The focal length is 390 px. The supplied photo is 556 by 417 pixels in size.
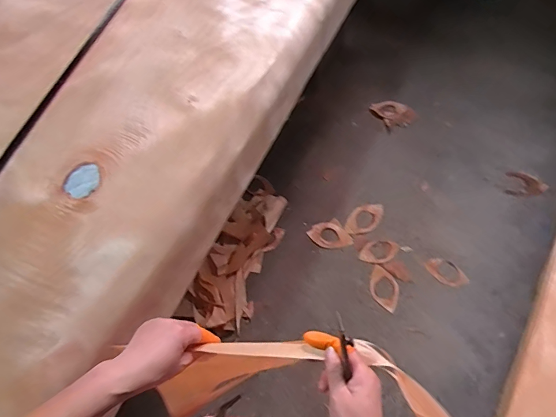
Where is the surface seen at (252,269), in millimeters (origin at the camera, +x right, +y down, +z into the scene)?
(-96, 230, 1470)

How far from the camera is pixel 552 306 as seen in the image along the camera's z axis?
0.975 metres

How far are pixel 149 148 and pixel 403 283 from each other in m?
1.028

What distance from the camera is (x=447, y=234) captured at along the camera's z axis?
151.5 cm

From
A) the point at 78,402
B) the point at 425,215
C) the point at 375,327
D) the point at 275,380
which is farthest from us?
the point at 425,215

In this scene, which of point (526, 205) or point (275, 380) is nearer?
point (275, 380)

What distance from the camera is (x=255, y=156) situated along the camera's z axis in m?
0.990

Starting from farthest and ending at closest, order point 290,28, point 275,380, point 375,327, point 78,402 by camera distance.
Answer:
point 375,327 > point 275,380 > point 290,28 > point 78,402

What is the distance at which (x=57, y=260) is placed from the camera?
0.722 metres

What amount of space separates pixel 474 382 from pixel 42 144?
54.89 inches

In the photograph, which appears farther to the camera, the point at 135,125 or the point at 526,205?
the point at 526,205

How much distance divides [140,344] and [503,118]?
1.834 m

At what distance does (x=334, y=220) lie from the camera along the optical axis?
60.99 inches

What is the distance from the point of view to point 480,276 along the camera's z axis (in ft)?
4.667

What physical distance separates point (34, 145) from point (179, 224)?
0.366 metres

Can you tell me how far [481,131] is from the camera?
64.91 inches

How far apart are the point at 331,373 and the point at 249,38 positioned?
80.6 cm

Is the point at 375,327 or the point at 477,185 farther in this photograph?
the point at 477,185

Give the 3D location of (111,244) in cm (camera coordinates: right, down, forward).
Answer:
(-32.1, 6.8, 74.4)

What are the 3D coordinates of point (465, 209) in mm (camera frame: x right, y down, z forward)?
(755, 4, 1585)

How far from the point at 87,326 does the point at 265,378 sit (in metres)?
0.725

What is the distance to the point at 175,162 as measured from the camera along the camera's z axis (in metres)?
0.830

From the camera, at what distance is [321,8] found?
1024 mm
